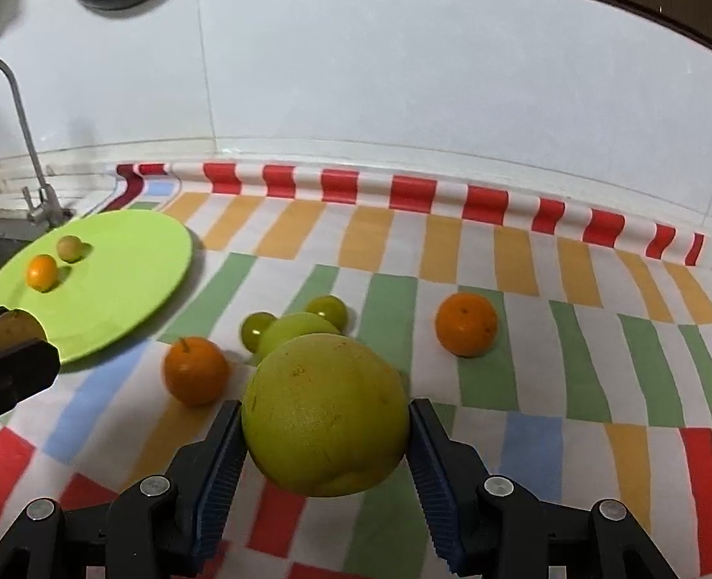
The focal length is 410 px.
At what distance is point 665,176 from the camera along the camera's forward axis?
1.102 feet

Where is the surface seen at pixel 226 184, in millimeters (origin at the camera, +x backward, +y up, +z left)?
(-437, 120, 146)

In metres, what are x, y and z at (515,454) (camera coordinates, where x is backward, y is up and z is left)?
(-0.205, -0.092, -0.092)

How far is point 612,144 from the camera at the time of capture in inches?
13.23

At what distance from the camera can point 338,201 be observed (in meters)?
0.419

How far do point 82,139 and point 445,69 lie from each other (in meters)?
0.481

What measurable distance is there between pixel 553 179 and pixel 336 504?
0.363 meters

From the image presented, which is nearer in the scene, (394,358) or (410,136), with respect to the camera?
(394,358)

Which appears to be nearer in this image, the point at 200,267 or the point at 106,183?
the point at 200,267

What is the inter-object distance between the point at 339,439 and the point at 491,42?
1.194 ft

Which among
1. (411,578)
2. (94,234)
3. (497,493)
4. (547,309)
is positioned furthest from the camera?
(94,234)

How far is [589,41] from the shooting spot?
0.281m

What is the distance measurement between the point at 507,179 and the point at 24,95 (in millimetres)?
681

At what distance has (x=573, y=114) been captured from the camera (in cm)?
33.1

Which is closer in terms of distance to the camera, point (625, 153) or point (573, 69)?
point (573, 69)

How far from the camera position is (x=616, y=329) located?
0.283 m

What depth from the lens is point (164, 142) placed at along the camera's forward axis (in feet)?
1.434

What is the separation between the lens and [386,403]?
101 millimetres

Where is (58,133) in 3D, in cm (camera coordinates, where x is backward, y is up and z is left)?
(-44.7, 23.6, 43.2)

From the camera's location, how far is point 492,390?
0.240 meters

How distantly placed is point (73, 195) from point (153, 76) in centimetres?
22.3

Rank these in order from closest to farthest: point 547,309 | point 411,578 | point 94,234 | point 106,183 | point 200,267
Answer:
point 411,578 < point 547,309 < point 200,267 < point 94,234 < point 106,183

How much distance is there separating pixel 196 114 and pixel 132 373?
1.021 ft
